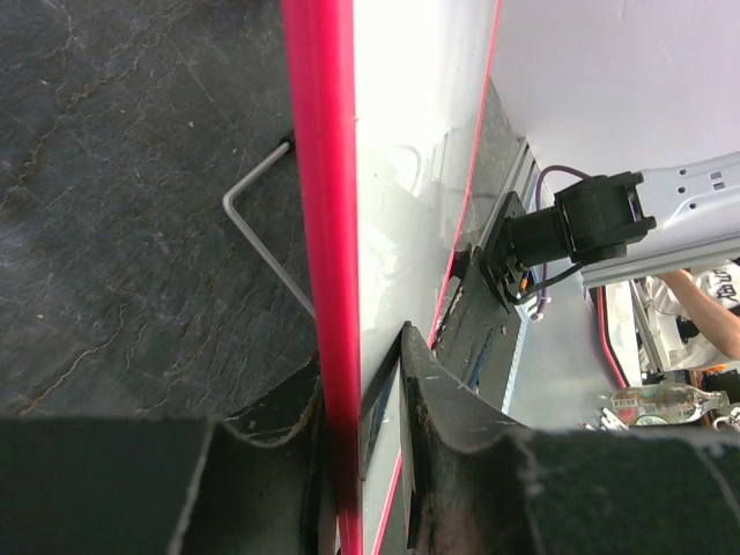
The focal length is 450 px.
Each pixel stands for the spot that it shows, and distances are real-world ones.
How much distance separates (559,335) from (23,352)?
0.630 meters

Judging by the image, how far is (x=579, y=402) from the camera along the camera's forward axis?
65.2 cm

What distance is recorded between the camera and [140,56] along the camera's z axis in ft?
0.694

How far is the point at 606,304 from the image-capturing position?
890mm

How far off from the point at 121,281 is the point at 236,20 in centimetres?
18.0

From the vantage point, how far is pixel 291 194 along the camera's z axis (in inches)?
10.74

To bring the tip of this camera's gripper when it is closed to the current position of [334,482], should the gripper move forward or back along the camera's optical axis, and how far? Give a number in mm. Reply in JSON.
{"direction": "back", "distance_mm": 56}

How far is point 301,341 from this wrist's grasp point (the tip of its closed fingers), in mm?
110

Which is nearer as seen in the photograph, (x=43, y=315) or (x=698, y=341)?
(x=43, y=315)

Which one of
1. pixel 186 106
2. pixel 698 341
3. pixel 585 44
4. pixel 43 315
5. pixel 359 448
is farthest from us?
pixel 698 341

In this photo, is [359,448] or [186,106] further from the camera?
[186,106]

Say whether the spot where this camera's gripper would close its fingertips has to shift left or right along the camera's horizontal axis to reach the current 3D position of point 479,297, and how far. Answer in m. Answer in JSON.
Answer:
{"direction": "right", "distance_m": 0.104}

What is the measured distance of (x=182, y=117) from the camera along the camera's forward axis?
22.2 centimetres

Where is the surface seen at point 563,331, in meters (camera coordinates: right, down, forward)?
(0.278, 0.079, 0.673)

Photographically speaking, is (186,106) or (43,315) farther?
(186,106)

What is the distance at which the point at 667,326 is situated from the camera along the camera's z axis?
1352mm

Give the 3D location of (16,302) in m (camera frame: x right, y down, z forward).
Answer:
(-0.121, 0.008, 0.151)

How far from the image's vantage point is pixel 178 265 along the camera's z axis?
202mm

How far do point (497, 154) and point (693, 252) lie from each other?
1.285 ft

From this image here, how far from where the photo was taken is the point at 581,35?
65.0cm

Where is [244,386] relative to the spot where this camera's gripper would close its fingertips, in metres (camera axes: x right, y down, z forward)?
(-0.061, 0.032, 0.066)

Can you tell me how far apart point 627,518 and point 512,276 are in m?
0.500

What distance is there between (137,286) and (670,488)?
0.195 m

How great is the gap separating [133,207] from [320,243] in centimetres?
16.4

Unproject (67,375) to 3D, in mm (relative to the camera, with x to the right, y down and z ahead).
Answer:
(-109, 34, 158)

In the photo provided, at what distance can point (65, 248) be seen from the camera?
16.7 cm

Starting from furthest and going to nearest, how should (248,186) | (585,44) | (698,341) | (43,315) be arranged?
(698,341) > (585,44) > (248,186) > (43,315)
